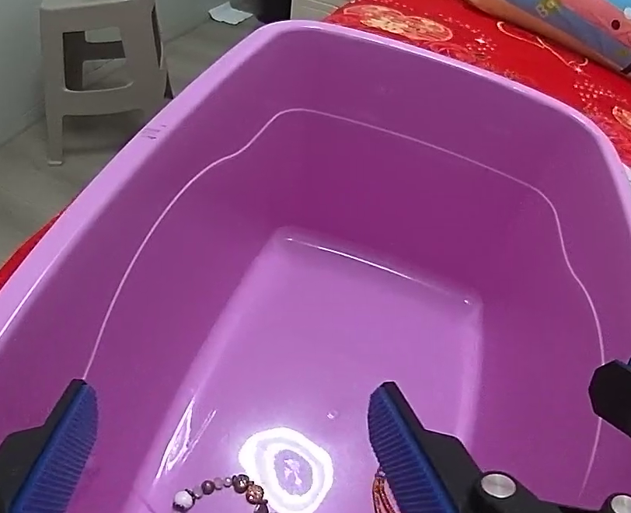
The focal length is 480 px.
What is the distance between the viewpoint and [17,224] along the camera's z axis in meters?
1.049

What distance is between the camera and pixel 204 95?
225 mm

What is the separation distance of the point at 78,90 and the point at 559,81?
3.956ft

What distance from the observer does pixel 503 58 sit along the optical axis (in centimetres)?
83.8

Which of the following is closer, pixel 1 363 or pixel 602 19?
pixel 1 363

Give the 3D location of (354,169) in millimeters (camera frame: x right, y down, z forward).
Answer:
(31, -67, 366)

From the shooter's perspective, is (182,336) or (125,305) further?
(182,336)

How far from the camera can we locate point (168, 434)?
28.3 cm

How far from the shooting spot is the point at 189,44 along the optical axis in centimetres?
180.7

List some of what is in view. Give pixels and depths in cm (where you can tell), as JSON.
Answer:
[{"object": "braided bracelet", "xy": [385, 511]}, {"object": "purple tub", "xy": [389, 181], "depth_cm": 36.5}]

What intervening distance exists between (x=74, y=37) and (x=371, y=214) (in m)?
1.105

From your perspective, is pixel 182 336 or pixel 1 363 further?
pixel 182 336

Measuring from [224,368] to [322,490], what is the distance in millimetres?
110

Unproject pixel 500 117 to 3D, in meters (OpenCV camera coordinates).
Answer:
(0.131, -0.095, 0.306)

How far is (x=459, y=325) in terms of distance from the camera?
1.275 ft

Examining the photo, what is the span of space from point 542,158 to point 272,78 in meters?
0.197

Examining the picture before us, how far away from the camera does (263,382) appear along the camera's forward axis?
326mm

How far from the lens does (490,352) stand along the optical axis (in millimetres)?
350
